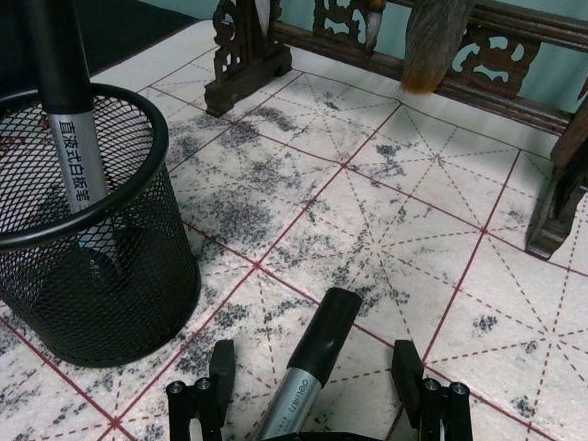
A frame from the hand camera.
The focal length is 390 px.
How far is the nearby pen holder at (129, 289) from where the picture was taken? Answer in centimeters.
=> ~16.0 cm.
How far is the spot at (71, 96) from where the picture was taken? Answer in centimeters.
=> ~15.4 cm.
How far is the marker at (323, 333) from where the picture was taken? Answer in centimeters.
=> ~18.0 cm.
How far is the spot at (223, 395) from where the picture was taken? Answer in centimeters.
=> ~14.5 cm.
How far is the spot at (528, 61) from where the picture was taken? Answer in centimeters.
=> ~21.7 cm.
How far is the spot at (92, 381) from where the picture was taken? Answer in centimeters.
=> ~18.2 cm.
